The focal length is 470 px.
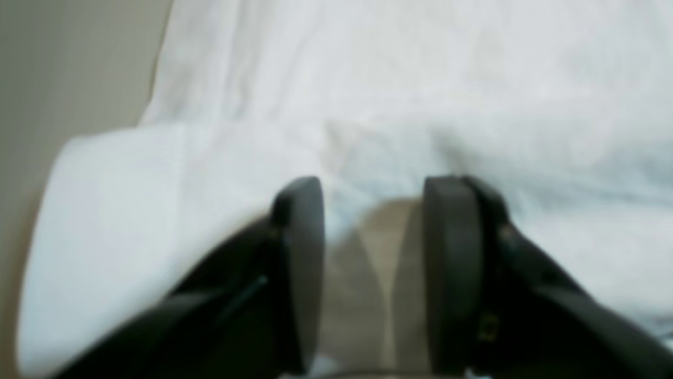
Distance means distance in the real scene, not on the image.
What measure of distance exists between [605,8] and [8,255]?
0.215m

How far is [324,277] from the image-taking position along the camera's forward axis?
0.126 m

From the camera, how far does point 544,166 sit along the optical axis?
0.127 metres

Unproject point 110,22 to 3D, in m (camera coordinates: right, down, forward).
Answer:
(-0.086, -0.063, 0.196)

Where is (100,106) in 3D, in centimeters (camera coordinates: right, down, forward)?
(-8.4, -2.9, 18.2)

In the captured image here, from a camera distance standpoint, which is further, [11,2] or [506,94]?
[11,2]

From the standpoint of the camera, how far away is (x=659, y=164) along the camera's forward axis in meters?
0.121

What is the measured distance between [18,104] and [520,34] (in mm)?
183

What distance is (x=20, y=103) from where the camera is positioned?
19.0cm

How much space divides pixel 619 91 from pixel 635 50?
1.8 centimetres

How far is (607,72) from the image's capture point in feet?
0.472

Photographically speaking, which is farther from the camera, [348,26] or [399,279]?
[348,26]

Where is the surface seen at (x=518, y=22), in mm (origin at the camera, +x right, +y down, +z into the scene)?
(62, -56, 158)

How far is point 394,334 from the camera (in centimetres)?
12.1

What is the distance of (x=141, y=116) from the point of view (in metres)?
0.176

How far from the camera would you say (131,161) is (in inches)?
6.09

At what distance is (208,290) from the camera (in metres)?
0.082

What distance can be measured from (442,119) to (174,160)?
83 millimetres

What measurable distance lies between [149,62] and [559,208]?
15.1 cm

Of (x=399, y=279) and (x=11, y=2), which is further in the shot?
(x=11, y=2)

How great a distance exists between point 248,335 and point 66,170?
0.102 meters
